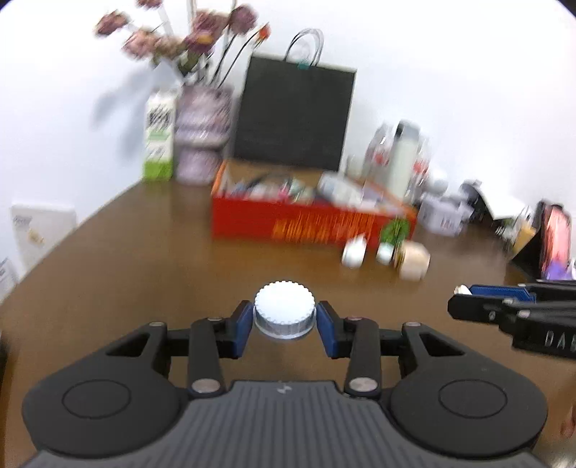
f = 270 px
real distance point (272, 374) to point (159, 283) - 0.16m.
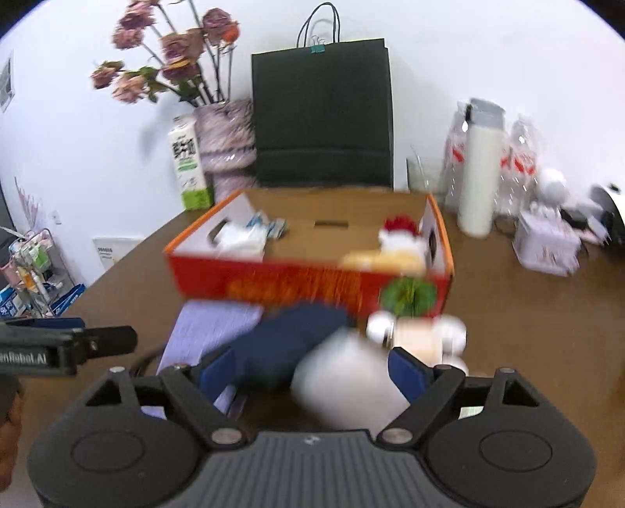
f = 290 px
real distance point (252, 144) to point (549, 270) - 0.58m.
